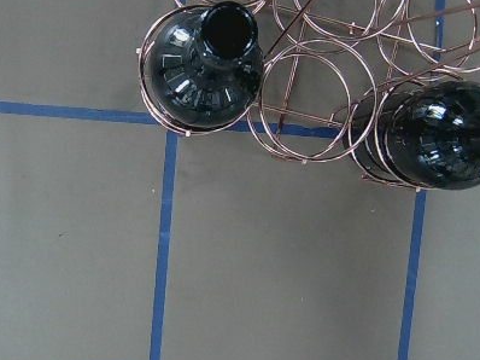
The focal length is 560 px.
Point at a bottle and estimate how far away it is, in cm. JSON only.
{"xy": [449, 134], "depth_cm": 34.4}
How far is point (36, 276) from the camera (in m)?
0.503
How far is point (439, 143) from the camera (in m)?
0.348
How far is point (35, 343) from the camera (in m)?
0.508
